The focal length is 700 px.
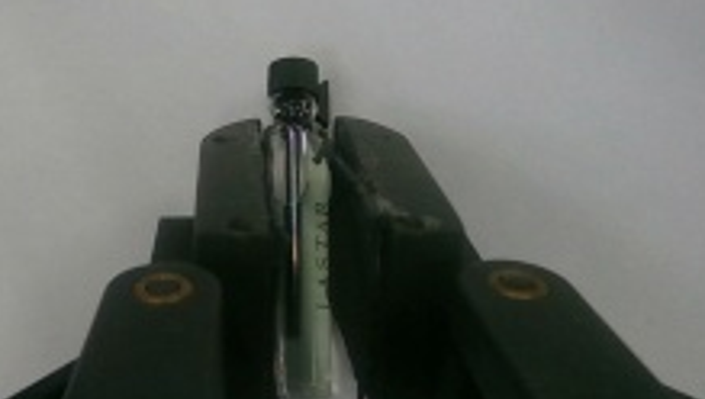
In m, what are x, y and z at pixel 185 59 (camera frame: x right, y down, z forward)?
(-0.030, -0.025, 0.121)

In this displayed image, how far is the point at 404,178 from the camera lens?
85 millimetres

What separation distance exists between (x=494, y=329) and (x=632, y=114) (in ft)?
0.180

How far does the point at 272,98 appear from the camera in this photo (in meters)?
0.101

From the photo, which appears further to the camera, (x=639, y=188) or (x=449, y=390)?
(x=639, y=188)

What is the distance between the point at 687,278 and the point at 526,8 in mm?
46

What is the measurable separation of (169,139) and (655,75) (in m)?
0.076

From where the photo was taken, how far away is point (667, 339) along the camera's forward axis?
102 millimetres

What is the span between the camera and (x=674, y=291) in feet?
0.337

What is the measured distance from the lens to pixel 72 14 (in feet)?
0.416

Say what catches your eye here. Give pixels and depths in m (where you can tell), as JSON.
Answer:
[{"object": "small glass vial", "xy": [304, 294]}, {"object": "black cap", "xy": [294, 78], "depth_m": 0.101}]

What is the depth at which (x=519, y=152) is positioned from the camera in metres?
0.109

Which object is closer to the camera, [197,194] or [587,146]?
[197,194]

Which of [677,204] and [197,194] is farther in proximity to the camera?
[677,204]

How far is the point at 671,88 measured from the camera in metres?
0.108

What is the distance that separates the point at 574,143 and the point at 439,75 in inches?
0.88

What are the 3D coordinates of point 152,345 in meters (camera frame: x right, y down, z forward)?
(-0.018, 0.013, 0.061)

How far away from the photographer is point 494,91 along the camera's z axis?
0.112 meters
